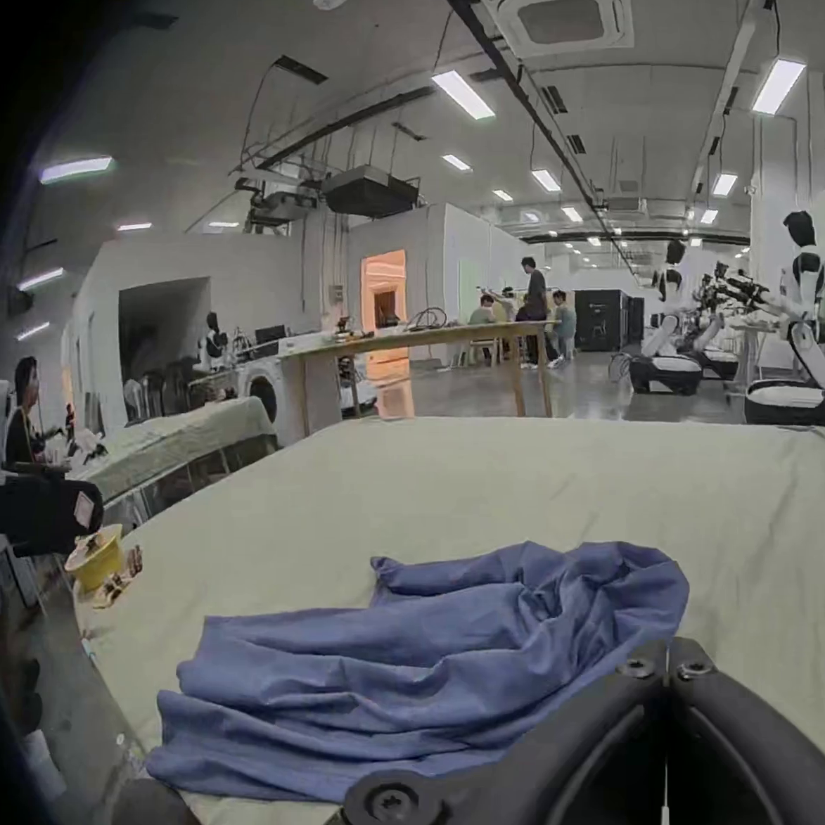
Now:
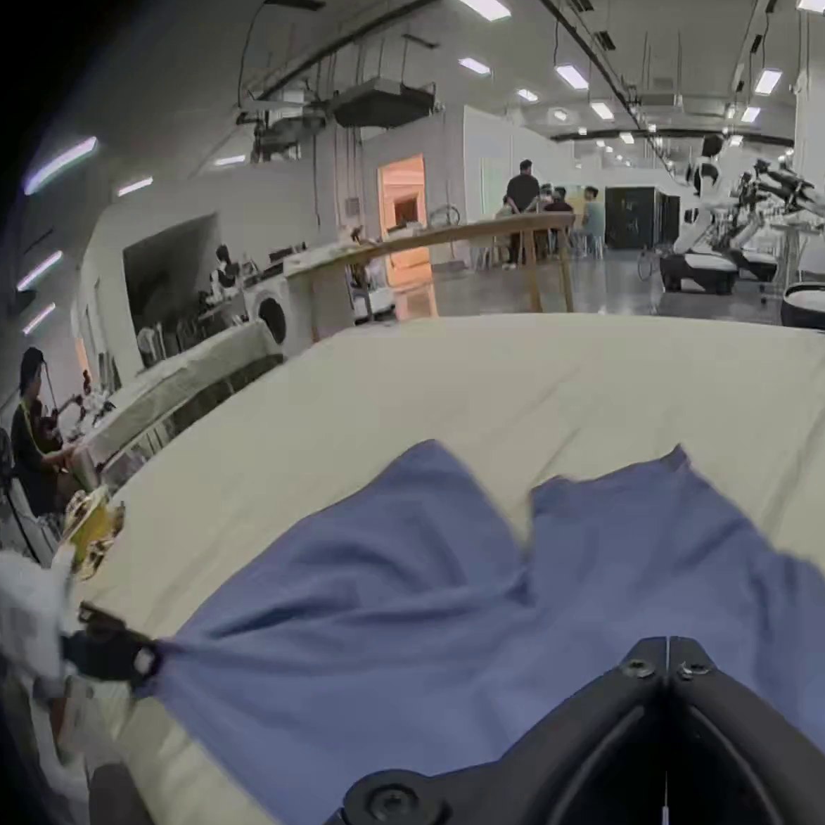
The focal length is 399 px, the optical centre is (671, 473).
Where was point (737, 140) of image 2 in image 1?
[697, 241]
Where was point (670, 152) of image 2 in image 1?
[634, 255]
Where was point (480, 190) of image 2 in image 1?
[457, 288]
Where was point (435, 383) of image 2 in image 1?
[458, 475]
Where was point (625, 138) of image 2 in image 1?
[592, 241]
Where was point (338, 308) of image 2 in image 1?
[327, 396]
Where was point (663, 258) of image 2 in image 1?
[632, 361]
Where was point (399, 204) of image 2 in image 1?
[378, 295]
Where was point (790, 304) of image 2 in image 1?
[753, 401]
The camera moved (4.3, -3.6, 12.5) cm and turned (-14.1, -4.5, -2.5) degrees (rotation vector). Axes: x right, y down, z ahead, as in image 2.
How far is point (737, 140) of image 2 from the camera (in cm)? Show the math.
Match in image 1: (697, 241)
Lens distortion: too large to triangulate
Depth by eye ≈ 574.3 cm
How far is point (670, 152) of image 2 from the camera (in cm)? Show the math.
Match in image 1: (634, 255)
Lens distortion: too large to triangulate
Depth by eye ≈ 597.8 cm
